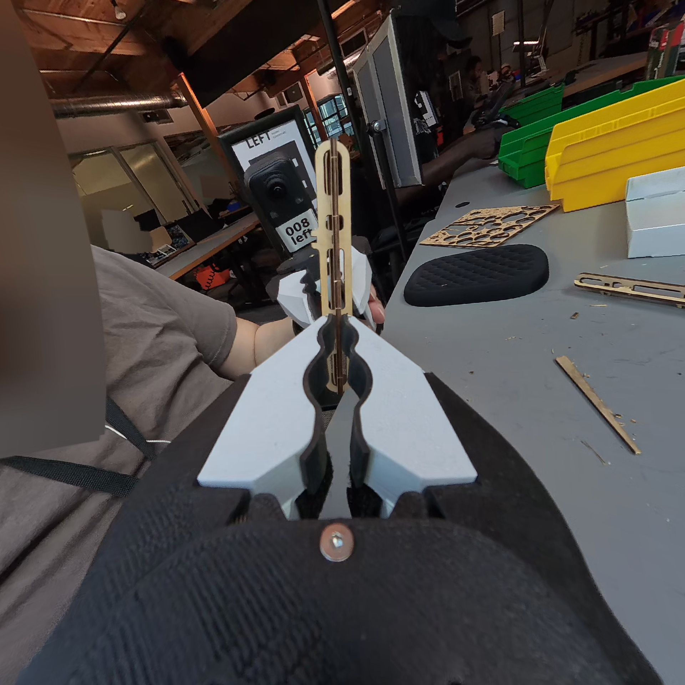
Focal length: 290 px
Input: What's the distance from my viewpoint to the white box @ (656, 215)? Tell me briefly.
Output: The white box @ (656, 215) sits about 37.3 centimeters away.
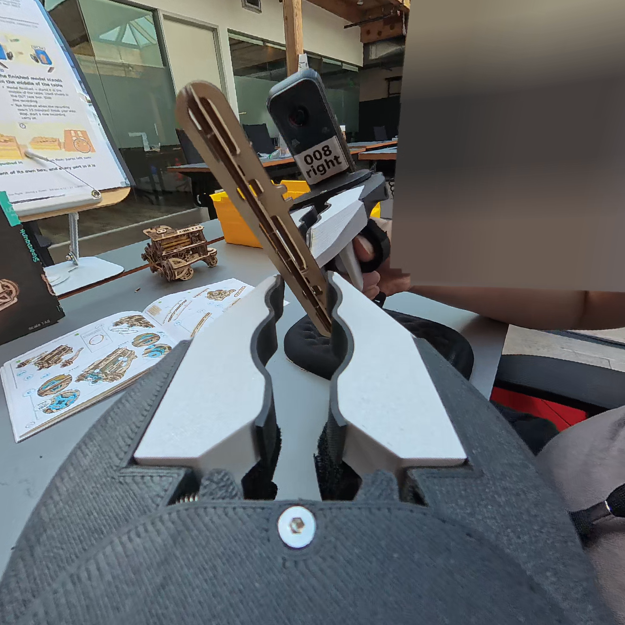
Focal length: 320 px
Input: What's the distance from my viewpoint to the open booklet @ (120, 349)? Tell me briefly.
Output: The open booklet @ (120, 349) sits about 34.8 centimeters away.
